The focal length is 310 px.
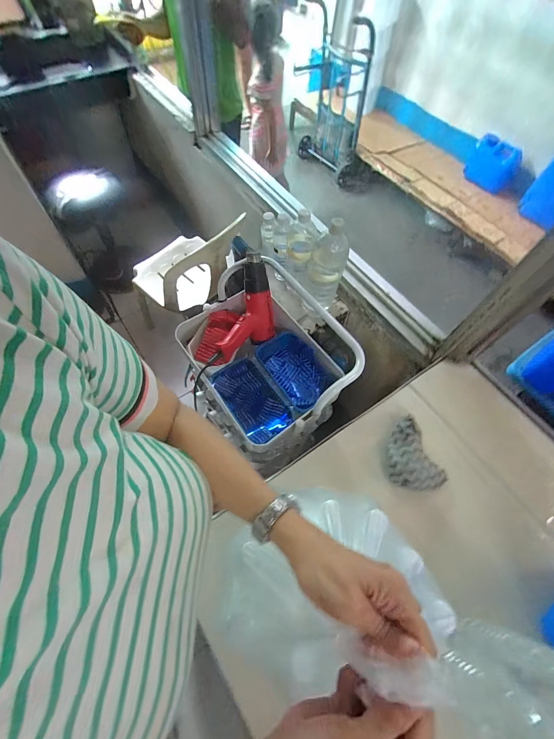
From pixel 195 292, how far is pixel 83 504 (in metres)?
1.477

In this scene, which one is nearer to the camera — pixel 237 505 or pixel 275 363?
pixel 237 505

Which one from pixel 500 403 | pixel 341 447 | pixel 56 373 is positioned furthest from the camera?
pixel 500 403

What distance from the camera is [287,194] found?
1.188 m

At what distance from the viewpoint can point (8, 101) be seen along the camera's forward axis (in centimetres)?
149.1

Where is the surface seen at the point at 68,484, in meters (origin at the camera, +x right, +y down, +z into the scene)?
(-0.118, 0.065, 0.167)

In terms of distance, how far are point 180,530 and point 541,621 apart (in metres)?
0.654

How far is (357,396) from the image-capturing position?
1024 mm

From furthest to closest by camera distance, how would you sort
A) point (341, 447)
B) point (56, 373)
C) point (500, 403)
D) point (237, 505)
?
point (500, 403)
point (341, 447)
point (237, 505)
point (56, 373)

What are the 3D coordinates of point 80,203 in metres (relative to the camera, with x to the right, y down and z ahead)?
(-1.038, -0.872, 1.620)

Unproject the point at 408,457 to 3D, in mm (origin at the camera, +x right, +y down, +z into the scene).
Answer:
(257, 174, 600)

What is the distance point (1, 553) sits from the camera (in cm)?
13.7

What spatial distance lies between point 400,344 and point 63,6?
7.280 feet

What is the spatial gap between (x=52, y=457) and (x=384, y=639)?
0.237 m

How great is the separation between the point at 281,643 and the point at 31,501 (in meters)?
0.277

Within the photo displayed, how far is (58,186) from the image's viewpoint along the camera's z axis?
1506mm

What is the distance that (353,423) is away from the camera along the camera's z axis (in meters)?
0.665

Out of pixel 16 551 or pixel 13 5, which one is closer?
pixel 16 551

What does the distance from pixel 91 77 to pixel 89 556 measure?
2.149m

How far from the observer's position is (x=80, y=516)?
170 millimetres

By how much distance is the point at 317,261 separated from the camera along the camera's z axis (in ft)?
2.571

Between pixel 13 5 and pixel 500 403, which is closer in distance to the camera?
pixel 500 403

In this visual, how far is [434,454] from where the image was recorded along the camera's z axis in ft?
2.136
